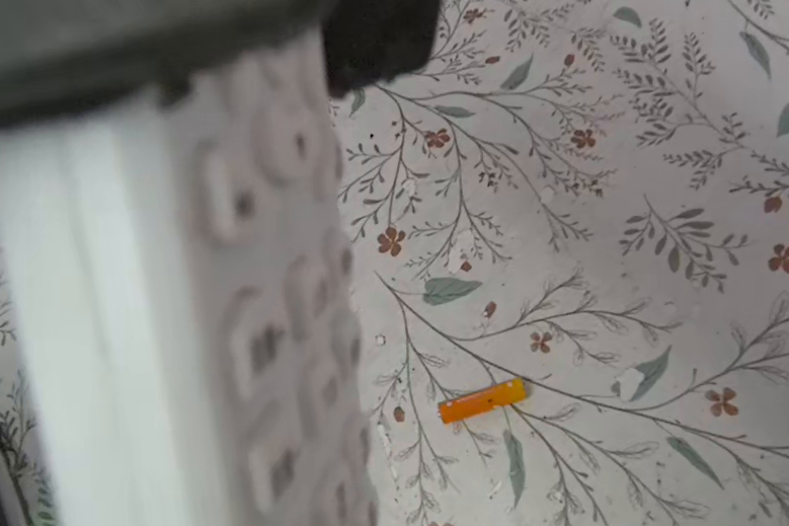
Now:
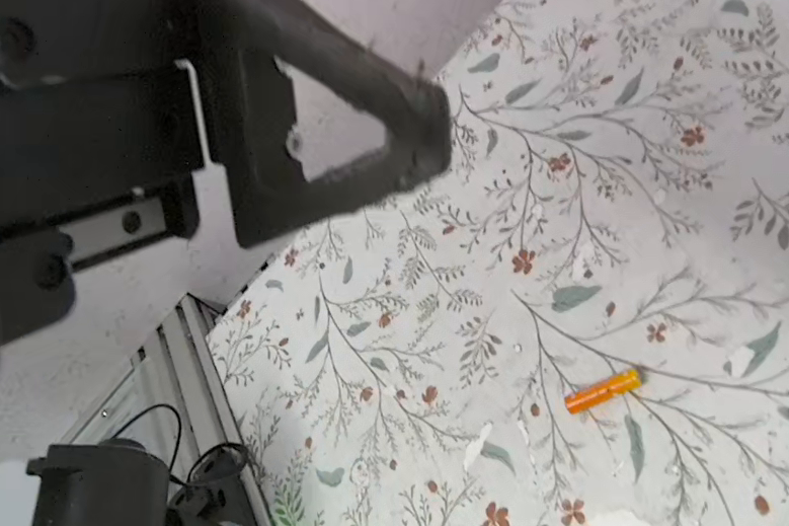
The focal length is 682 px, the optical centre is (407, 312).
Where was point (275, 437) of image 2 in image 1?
[43, 417]
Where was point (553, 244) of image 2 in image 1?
[427, 228]
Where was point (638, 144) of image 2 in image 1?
[525, 135]
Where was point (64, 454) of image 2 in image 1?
out of view
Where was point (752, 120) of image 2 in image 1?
[643, 133]
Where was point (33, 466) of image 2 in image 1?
out of view
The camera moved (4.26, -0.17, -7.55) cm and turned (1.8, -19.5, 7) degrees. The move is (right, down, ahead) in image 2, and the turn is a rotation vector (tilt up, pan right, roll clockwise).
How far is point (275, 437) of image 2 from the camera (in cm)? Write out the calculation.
In image 1: (43, 417)
Lens distortion: small, but non-square pixels can throw off triangulation
Estimated depth ≈ 52.6 cm
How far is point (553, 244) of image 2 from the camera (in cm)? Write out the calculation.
In image 1: (427, 228)
Lens distortion: small
Corrected for the turn = (427, 228) rotated by (-1.8, 19.5, -7) degrees = (660, 228)
Shift in x = 660 - 553 = 107 px
Pixels from centre = 660 - 407 = 253 px
Depth = (focal length * move right - pixels from centre * move ahead) / shift = (682 * 4.26 - 253 * (-7.55)) / 107 = (2905.32 - (-1910.15)) / 107 = 4815.47 / 107 = 45.0 cm
